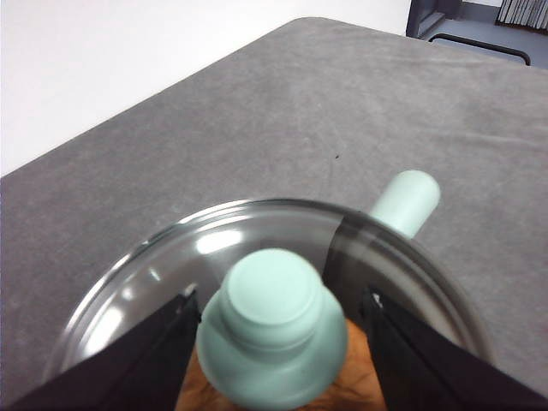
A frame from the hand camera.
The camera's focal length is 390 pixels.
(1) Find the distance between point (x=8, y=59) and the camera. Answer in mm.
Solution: 394 mm.
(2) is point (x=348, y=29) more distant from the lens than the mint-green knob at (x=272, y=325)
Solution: Yes.
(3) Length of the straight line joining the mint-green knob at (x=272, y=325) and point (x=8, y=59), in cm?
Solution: 43.7 cm.
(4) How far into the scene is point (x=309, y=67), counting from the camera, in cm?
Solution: 61.3 cm.
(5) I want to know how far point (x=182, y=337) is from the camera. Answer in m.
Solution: 0.107 m.
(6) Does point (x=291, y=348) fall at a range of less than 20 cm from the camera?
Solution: Yes.
